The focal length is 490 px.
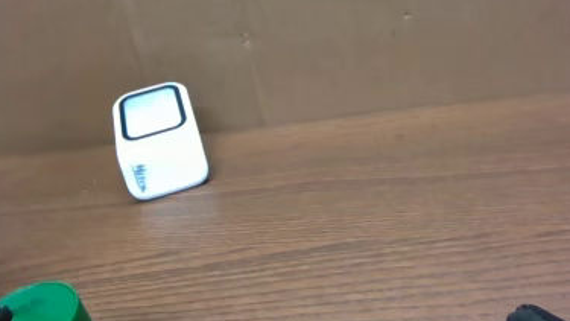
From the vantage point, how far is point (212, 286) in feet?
1.276

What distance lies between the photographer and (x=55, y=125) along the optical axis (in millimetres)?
717

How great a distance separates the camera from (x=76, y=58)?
2.154ft

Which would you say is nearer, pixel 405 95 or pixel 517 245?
pixel 517 245

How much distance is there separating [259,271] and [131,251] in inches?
5.30

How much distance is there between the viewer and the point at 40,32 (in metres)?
0.647

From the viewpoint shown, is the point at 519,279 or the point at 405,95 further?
the point at 405,95

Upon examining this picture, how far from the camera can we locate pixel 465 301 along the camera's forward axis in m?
0.328

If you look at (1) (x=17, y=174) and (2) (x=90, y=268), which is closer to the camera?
(2) (x=90, y=268)

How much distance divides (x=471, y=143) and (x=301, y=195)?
0.600ft

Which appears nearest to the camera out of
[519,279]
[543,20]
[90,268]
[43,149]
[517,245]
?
[519,279]

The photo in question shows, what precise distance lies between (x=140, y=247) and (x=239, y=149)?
0.191m

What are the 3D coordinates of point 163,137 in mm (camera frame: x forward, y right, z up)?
(521, -130, 24)

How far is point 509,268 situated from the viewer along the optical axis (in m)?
0.347

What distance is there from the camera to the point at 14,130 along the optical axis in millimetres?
736

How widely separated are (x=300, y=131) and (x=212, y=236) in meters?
0.214

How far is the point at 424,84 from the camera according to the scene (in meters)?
0.593

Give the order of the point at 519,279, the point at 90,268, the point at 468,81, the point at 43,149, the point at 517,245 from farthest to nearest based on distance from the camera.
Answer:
1. the point at 43,149
2. the point at 468,81
3. the point at 90,268
4. the point at 517,245
5. the point at 519,279

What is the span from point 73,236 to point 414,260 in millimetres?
337

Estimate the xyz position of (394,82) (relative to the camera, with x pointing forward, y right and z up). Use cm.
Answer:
(59.9, 13.2, 9.4)

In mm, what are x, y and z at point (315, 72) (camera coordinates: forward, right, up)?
(609, 37, 109)

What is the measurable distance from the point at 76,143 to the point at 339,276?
513mm

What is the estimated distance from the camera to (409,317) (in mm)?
327
